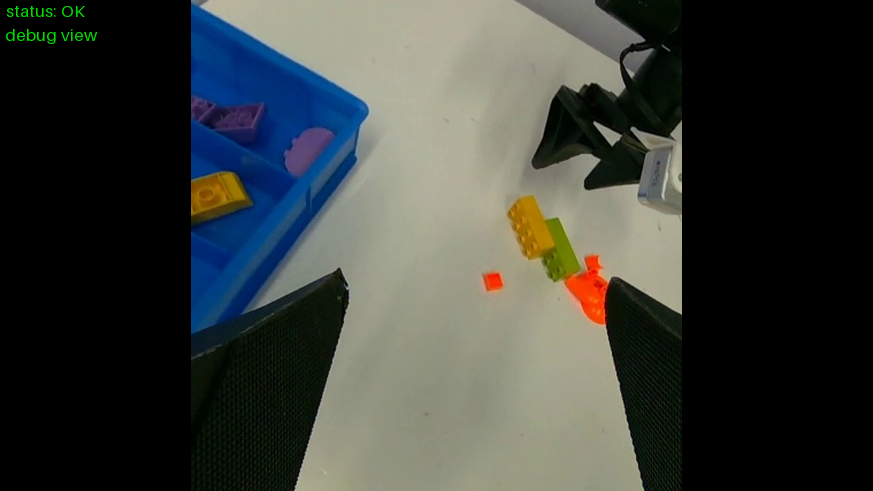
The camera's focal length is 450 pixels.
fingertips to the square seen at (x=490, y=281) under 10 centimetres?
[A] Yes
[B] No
B
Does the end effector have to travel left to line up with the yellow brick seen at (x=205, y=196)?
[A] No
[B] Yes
B
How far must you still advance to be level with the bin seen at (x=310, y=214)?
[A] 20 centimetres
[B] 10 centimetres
A
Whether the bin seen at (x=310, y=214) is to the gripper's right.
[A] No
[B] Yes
A
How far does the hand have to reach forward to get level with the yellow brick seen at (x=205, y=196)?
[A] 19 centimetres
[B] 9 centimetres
A
